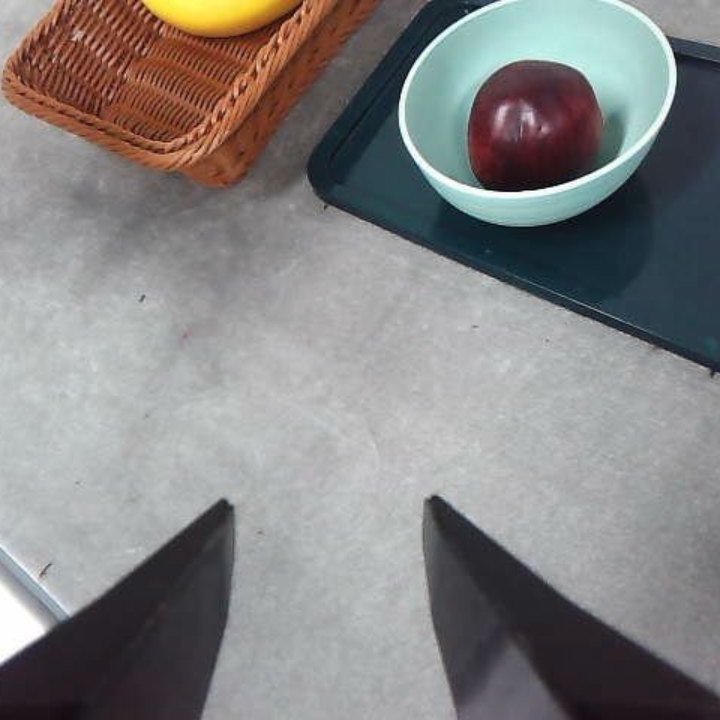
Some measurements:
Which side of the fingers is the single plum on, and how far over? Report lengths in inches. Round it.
Right 4 inches
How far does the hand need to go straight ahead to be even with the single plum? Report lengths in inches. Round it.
9 inches
